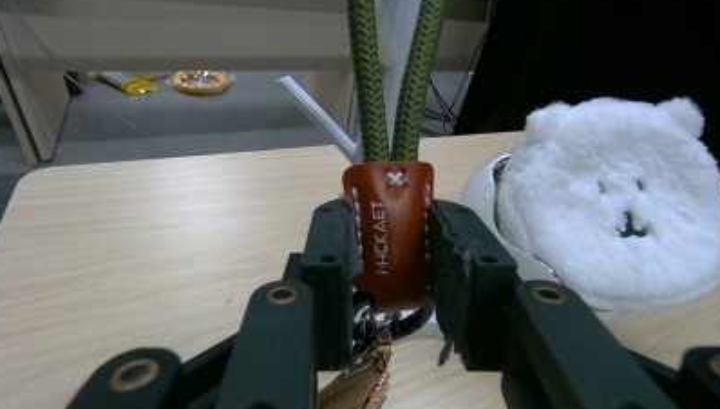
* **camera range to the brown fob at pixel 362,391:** 9 centimetres.
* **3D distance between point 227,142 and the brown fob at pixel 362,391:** 179 centimetres.
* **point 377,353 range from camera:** 9 centimetres.
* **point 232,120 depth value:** 192 centimetres.
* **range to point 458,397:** 25 centimetres.
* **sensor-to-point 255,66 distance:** 153 centimetres.
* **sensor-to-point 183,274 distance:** 29 centimetres.
